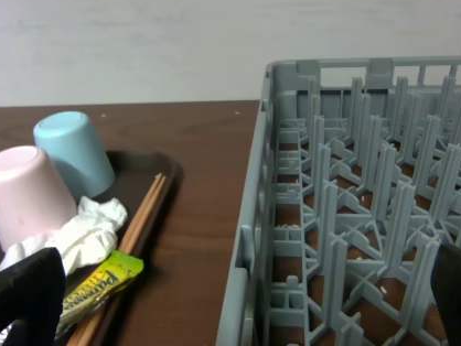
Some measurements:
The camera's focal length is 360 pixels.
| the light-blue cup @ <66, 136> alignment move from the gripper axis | left 190 mm and down 71 mm |
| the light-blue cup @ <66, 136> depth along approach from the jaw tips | 264 mm |
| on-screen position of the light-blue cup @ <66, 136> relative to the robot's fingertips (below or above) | above |
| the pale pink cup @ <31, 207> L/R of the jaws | left |
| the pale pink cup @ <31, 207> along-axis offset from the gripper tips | 191 mm |
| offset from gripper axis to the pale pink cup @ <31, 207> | left 196 mm and down 109 mm |
